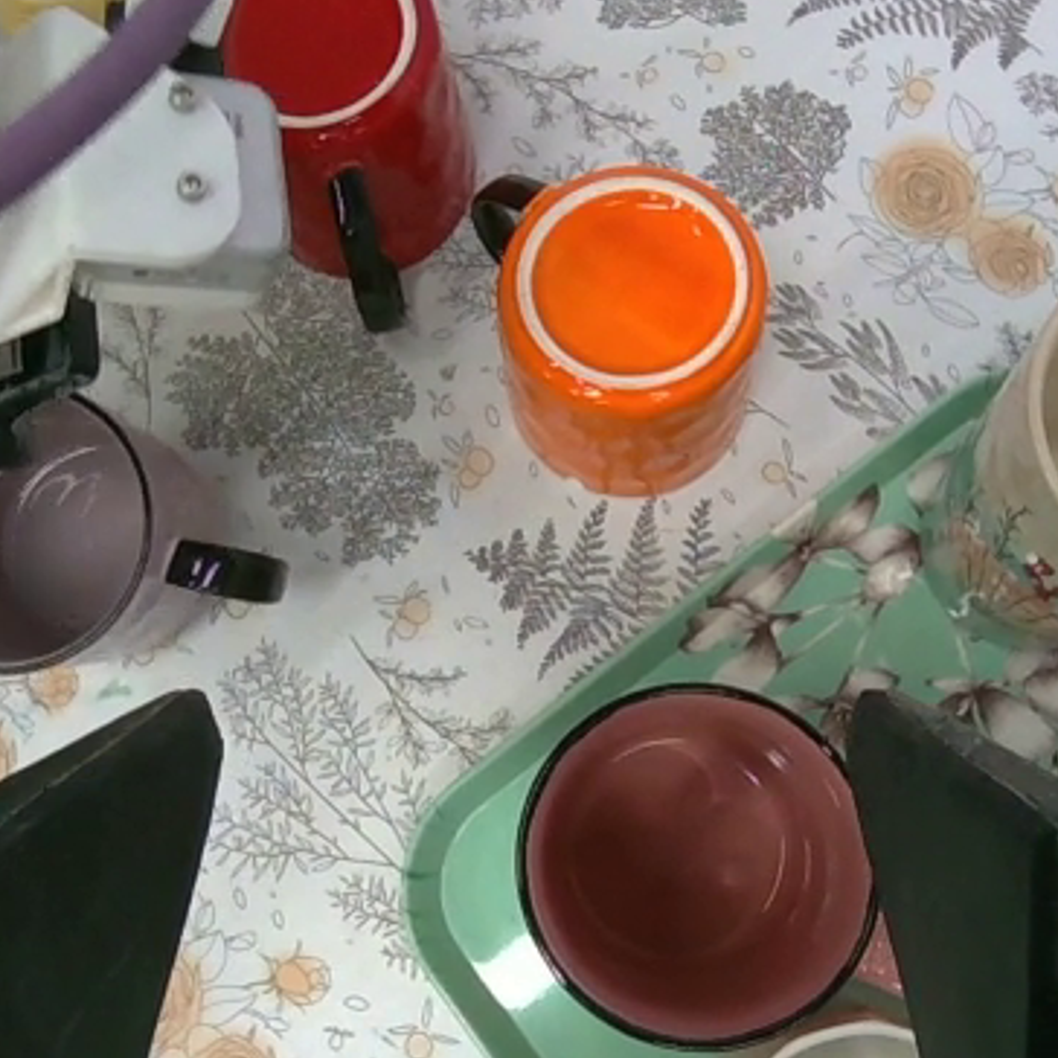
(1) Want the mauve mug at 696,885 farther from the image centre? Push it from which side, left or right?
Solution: left
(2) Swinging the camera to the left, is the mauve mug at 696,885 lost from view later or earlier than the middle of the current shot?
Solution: earlier
